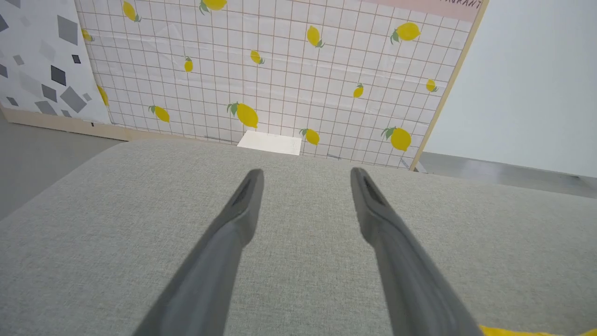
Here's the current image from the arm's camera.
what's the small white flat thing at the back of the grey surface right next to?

It's right next to the bottom of the white grid-patterned backdrop with yellow fruit on it.

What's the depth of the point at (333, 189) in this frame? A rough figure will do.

Maybe 306 millimetres.

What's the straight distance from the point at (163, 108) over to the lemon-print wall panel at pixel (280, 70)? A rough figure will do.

I get 490 millimetres.

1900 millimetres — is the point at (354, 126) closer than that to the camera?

Yes

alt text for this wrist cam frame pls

Two dark gripper fingers reach over a mostly bare grey surface toward a backdrop patterned with lemons.

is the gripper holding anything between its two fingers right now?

No, the gap between the fingers is empty.

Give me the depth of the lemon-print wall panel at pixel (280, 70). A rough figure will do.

770 millimetres or so.

